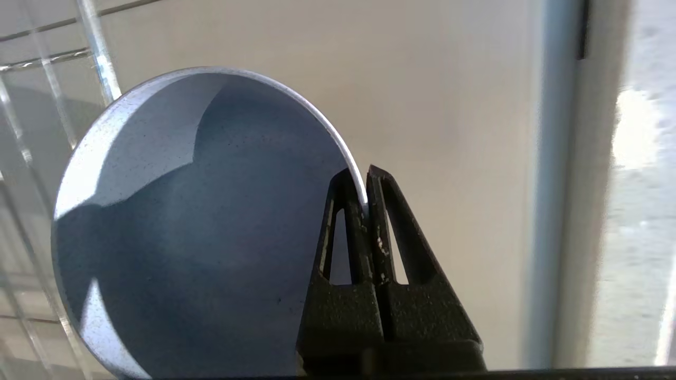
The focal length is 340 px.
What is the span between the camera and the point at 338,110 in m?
0.21

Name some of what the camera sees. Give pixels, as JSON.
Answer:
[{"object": "bowl", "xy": [200, 233]}]
